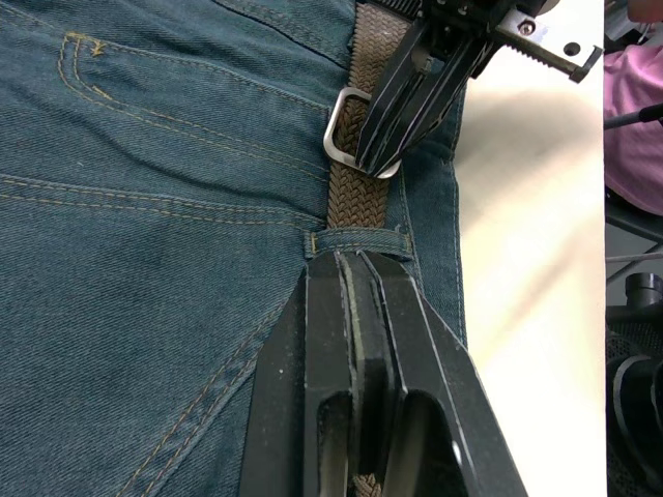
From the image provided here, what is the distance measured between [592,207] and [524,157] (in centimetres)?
6.3

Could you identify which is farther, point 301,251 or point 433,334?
point 301,251

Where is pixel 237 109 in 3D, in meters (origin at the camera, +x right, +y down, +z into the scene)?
(-0.048, -0.071, 0.208)

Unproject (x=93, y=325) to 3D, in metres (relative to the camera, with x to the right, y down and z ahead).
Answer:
(-0.090, 0.029, 0.153)

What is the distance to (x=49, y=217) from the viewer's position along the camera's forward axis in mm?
159

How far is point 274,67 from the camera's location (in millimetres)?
225

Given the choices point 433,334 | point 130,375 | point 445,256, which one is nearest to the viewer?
point 433,334

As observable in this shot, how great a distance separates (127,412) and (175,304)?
0.140 ft

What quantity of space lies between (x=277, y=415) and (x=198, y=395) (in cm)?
11.0

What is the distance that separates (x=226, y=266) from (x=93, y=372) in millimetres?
63

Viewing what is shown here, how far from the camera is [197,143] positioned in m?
0.195

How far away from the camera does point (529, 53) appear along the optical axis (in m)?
0.162

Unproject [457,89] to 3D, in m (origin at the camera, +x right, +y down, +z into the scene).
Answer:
(0.053, -0.067, 0.172)

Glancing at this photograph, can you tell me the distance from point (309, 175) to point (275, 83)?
2.35 inches

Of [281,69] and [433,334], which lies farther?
[281,69]

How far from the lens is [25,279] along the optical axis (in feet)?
0.483

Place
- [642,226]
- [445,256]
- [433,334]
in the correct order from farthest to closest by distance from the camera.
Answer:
[642,226] > [445,256] > [433,334]

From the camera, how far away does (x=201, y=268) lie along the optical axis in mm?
174

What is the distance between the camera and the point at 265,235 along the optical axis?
7.38 inches

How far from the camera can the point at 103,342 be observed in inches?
5.99

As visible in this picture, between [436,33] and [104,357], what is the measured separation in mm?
187

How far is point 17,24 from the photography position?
19.0 cm
